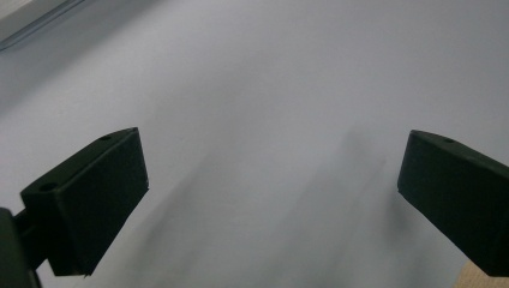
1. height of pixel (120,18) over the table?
0.0 centimeters
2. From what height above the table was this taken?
11.3 centimeters
